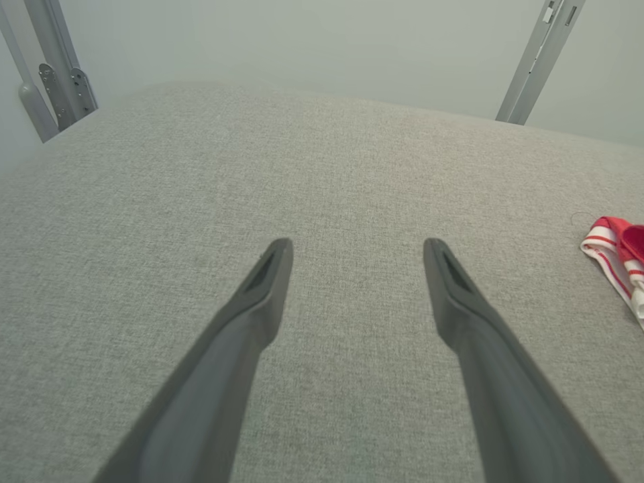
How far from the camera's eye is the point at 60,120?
0.834 m

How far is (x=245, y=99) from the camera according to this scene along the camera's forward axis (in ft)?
1.288

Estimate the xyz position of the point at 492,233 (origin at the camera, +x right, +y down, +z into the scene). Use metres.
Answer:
(0.130, -0.006, 0.239)

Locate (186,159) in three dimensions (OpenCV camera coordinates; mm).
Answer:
(-116, -70, 286)

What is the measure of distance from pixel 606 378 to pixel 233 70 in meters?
0.809

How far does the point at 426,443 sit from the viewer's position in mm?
153

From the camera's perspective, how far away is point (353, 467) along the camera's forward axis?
146mm

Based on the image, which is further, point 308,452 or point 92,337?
point 92,337

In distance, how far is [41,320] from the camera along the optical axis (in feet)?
0.587

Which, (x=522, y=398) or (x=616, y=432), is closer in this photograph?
(x=522, y=398)

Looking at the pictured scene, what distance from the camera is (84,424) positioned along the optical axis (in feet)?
0.491

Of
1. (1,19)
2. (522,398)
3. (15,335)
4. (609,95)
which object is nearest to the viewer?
(522,398)

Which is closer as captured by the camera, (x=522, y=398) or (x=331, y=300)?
(x=522, y=398)

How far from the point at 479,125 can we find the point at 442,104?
0.371 metres

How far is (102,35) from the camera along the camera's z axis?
0.708 m

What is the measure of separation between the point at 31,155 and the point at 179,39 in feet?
1.747

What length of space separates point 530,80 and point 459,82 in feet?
0.519

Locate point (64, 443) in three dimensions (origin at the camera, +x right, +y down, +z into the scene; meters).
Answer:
(-0.111, 0.087, 0.145)

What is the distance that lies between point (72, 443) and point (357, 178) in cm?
23.8

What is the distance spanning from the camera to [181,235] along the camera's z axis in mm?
223

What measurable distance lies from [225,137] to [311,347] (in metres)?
0.227

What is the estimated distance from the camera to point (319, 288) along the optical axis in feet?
0.653

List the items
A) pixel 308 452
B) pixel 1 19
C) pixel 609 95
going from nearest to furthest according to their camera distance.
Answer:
1. pixel 308 452
2. pixel 1 19
3. pixel 609 95
